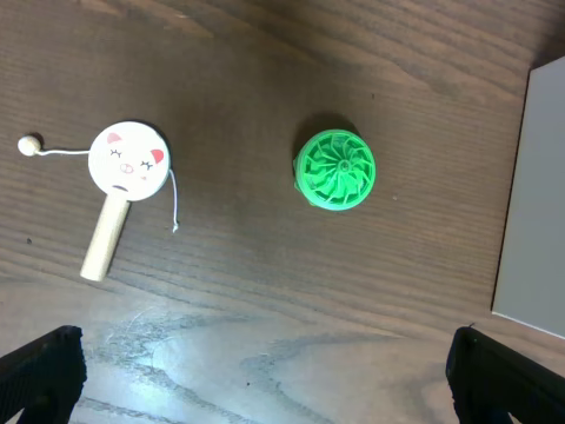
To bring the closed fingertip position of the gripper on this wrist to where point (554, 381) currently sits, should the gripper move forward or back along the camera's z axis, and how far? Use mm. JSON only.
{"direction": "back", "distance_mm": 26}

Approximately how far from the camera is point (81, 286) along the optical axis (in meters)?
0.241

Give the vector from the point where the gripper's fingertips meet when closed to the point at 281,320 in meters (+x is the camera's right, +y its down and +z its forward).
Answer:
(0.006, 0.042, 0.170)

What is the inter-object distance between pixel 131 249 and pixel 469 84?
0.885ft

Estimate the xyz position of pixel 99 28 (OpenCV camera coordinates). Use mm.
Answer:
(-120, -120, 242)

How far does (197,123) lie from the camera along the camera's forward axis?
0.254 metres

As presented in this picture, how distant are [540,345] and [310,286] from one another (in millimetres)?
190

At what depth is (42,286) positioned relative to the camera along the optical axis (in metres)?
0.236

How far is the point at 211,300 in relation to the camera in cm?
25.6

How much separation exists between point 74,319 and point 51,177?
3.68 inches

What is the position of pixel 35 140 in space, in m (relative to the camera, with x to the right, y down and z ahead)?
(-0.156, -0.045, 0.232)

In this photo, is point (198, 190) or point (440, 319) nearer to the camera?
point (198, 190)

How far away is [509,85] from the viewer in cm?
29.7

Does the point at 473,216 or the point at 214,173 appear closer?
the point at 214,173

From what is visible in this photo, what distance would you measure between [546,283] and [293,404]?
0.184m

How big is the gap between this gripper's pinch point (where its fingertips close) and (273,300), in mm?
171

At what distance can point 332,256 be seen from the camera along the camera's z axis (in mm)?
272

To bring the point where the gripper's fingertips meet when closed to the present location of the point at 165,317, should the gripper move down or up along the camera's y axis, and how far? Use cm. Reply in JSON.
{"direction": "down", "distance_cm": 3.6}

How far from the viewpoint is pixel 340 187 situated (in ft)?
0.804

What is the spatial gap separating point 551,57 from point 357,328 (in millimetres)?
255

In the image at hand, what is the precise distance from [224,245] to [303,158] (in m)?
0.078

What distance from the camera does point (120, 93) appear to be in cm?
24.5

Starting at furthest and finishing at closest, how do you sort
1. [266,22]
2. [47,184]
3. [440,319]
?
[440,319] → [266,22] → [47,184]

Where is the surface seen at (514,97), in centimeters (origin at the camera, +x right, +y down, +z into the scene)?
(17.6, -8.7, 29.8)

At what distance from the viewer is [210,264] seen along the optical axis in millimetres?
256

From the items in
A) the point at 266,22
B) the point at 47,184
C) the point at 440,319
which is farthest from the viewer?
the point at 440,319

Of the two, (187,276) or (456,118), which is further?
(456,118)
